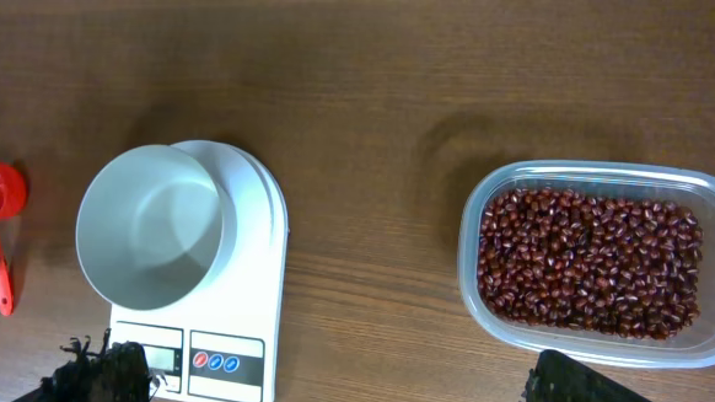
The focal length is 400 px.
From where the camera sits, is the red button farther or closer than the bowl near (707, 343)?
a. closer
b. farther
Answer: b. farther
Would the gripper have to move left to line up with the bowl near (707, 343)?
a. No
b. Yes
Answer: a. No
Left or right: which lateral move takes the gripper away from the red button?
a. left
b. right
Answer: b. right
